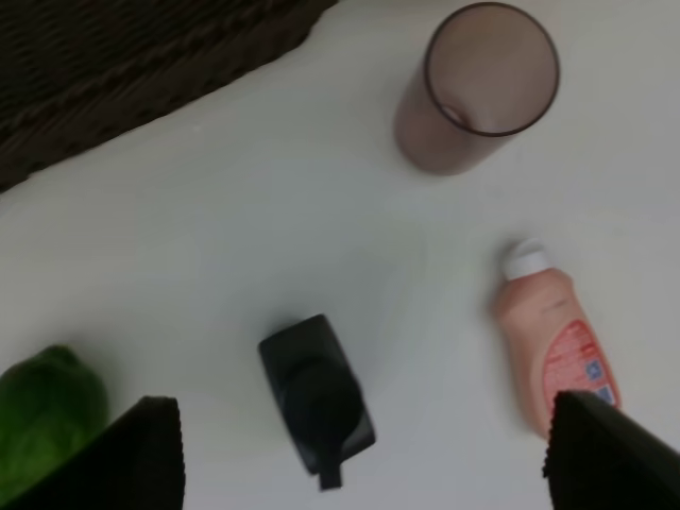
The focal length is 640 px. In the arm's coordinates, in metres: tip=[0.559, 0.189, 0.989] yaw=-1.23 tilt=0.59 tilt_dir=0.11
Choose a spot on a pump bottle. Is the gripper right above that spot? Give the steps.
Pump bottle: at (317, 398)
Where the gripper would land: (307, 394)
Gap right in the picture ≈ 0.004 m
Gap up in the picture ≈ -0.001 m
Picture right, in the arm's axes = (cos(yaw), sin(yaw)) = (cos(-1.23), sin(-1.23)) = (0.334, -0.942)
Picture up, in the arm's axes = (-sin(yaw), cos(yaw)) = (0.942, 0.334)
Move = gap right × picture right + gap up × picture up = 0.004 × (0.334, -0.942) + (-0.001) × (0.942, 0.334) = (0.000, -0.004) m
Target = tip + move = (0.559, 0.189) + (0.000, -0.004) = (0.559, 0.185) m
Distance to move = √(0.000² + (-0.004)²) = 0.004 m
Lined up (within 0.02 m)? 0.004 < 0.02, so yes
